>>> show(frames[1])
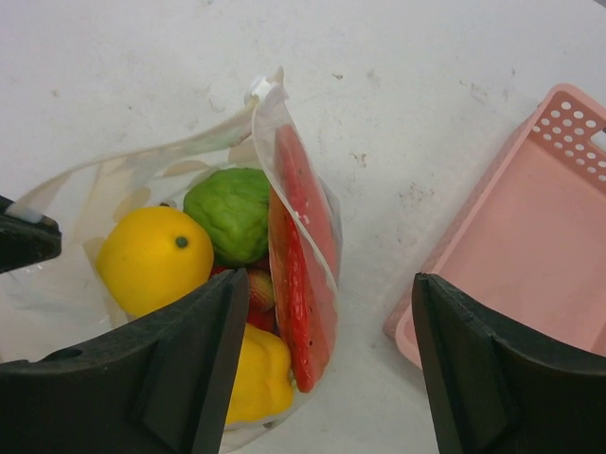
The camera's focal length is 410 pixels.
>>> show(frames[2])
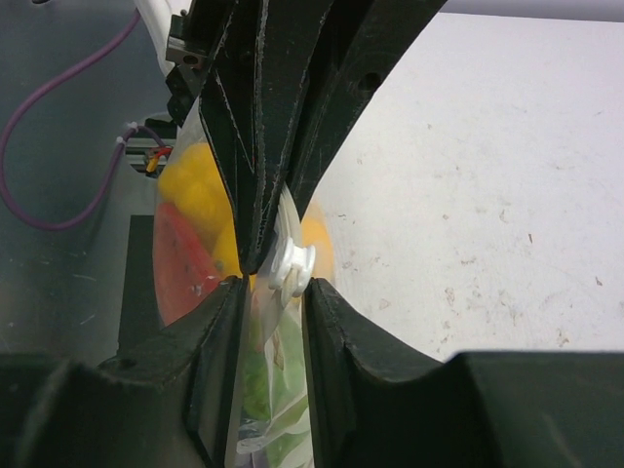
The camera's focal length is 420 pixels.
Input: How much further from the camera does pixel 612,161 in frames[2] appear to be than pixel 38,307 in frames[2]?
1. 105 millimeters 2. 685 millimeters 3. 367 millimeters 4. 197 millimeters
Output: 4
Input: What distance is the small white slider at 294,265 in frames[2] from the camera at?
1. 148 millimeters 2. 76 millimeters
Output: 1
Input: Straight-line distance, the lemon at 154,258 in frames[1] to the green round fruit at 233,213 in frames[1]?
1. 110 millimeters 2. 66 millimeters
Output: 2
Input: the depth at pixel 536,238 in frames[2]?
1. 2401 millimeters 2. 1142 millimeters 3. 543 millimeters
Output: 3
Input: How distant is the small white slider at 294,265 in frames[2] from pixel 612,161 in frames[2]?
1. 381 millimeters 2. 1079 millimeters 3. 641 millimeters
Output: 3
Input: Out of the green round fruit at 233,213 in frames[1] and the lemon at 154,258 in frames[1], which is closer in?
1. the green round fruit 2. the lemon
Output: 2
